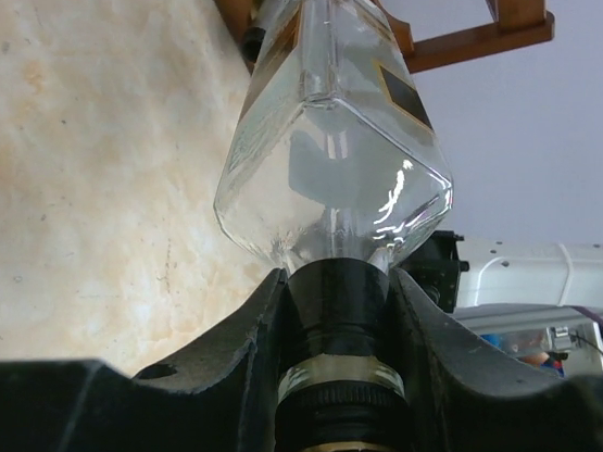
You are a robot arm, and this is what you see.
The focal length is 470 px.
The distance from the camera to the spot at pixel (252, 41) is 0.399 meters.
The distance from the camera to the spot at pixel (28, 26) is 0.214 meters.
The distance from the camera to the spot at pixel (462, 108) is 0.731 meters.
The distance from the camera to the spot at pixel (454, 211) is 0.795 meters.
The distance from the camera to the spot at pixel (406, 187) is 0.144 meters.
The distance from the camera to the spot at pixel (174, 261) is 0.288 meters.
